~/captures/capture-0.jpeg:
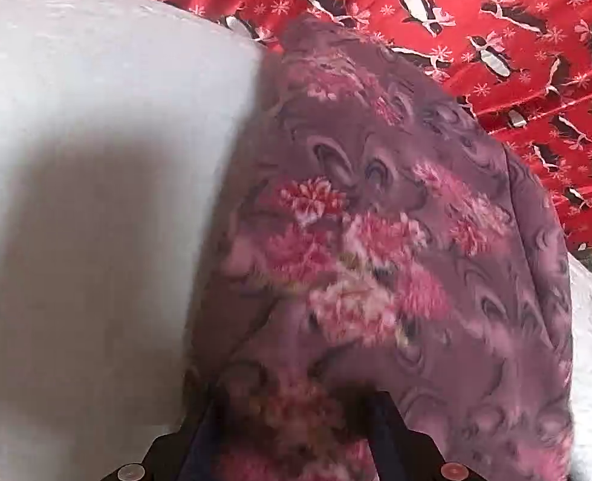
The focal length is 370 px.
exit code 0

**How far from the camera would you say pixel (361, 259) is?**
The depth is 129 millimeters.

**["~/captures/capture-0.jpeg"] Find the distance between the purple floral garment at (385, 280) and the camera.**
The camera is 129 millimeters from the purple floral garment at (385, 280).

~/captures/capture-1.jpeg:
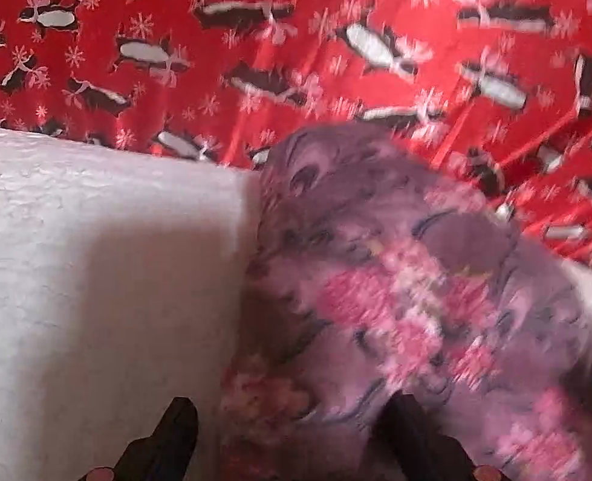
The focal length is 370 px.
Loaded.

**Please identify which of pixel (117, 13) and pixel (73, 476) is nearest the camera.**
The closer one is pixel (73, 476).

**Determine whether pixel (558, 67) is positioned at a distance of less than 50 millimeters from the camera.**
No.

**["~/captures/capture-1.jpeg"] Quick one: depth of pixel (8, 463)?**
Approximately 93 millimeters.

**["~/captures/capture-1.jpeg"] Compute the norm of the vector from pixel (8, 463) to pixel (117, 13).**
Roughly 190 millimeters in a straight line.

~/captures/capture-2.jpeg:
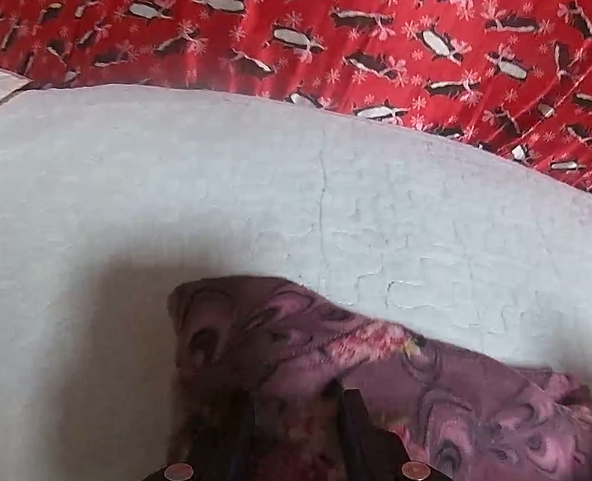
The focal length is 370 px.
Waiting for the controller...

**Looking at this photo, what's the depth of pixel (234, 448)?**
About 79 millimeters from the camera.

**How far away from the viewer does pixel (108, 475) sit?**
124 millimeters.

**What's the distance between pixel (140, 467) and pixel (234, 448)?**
Approximately 87 millimeters.

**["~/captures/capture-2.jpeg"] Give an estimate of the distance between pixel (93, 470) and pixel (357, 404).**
I get 122 millimeters.

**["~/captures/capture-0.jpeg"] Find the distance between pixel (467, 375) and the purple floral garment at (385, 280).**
They're about 51 millimeters apart.

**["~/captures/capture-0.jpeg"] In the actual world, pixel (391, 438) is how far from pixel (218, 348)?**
Around 59 millimeters, point to point.

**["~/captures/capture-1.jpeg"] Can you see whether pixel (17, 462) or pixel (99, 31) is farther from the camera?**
The farther one is pixel (99, 31).

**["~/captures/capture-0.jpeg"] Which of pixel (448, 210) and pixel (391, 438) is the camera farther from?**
Pixel (448, 210) is the farther one.

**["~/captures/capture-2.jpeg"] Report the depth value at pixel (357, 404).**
101 millimeters from the camera.

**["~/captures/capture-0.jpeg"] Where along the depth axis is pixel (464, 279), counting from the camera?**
It's roughly 149 millimeters from the lens.

